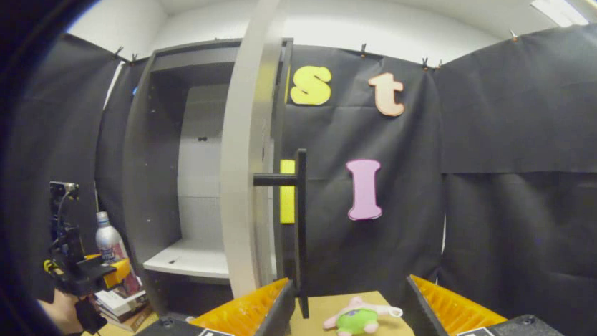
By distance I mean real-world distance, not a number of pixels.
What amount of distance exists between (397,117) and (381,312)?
0.949 metres

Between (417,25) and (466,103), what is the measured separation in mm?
766

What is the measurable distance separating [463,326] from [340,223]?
0.945 m

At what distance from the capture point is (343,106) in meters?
1.033

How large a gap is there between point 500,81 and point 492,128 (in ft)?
0.797

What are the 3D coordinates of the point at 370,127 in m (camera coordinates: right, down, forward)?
(0.325, -0.217, 1.018)

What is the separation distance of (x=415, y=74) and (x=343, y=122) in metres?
0.544

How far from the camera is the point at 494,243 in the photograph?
0.620 m

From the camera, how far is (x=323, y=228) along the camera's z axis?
3.175 ft

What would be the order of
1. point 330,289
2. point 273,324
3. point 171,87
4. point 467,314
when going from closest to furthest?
1. point 467,314
2. point 273,324
3. point 171,87
4. point 330,289

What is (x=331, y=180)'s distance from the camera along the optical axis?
0.994 m

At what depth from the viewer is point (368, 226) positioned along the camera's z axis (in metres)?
0.972

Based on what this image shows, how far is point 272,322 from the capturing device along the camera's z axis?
0.299 feet

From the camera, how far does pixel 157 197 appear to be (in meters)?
0.503

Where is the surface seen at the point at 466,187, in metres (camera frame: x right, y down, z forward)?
(0.738, 0.080, 0.822)

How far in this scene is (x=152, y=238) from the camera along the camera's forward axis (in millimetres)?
448

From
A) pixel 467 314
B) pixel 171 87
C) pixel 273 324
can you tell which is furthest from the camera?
pixel 171 87

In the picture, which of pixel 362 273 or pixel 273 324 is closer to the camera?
pixel 273 324

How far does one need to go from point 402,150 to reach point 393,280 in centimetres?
74.4

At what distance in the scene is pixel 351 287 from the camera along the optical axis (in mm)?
948

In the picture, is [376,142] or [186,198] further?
[376,142]

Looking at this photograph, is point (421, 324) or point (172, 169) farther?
point (172, 169)

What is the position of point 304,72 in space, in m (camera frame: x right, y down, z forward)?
(0.009, -0.514, 1.015)
